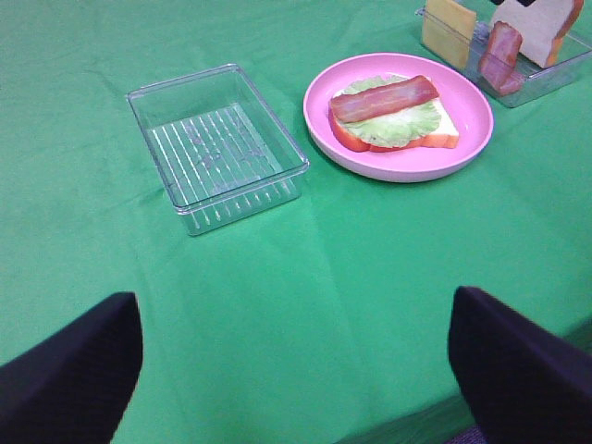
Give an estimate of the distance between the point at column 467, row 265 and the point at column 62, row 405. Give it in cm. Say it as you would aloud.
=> Thirty-nine centimetres
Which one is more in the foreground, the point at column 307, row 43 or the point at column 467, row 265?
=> The point at column 467, row 265
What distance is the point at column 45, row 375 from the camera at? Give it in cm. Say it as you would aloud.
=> Eight centimetres
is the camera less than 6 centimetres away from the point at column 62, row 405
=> No
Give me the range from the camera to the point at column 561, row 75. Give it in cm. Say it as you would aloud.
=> Fifty-seven centimetres
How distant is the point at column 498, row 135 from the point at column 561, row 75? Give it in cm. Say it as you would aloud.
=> Thirteen centimetres
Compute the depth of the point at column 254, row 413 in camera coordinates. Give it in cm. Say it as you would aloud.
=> Thirty-four centimetres
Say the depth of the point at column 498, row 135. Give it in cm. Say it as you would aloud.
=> Fifty-three centimetres
